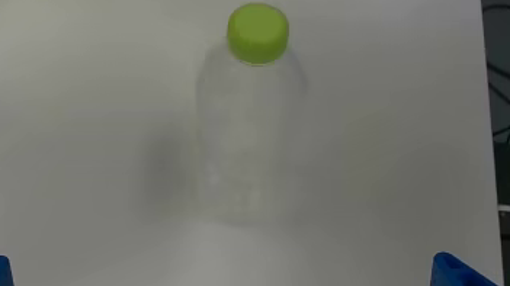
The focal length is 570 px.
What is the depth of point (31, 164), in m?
0.465
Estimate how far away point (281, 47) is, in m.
0.286
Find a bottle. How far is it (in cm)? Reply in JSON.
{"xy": [249, 97], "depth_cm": 30.3}
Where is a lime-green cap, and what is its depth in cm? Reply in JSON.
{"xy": [250, 34], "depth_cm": 28.0}
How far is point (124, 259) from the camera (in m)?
0.428
